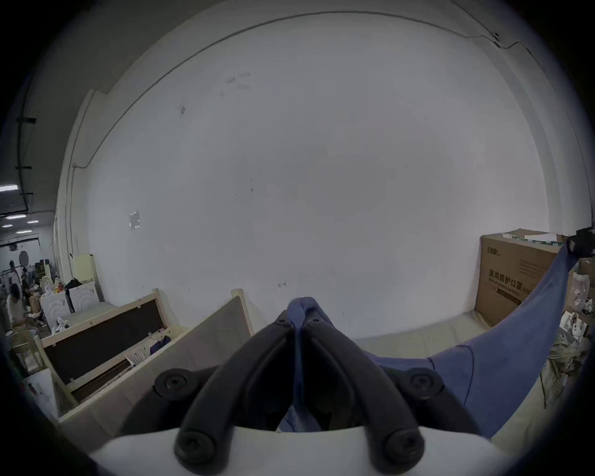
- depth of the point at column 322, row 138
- 82.1 cm.
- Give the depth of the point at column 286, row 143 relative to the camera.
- 85.6 cm.
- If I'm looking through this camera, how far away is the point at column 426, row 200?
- 75.3 cm.
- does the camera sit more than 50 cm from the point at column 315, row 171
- Yes.
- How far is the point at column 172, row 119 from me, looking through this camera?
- 97.7 cm.
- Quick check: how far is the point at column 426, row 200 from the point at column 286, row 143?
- 80.9 cm.
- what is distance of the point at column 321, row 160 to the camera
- 83.5 cm.
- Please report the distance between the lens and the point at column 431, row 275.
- 78.4 cm.
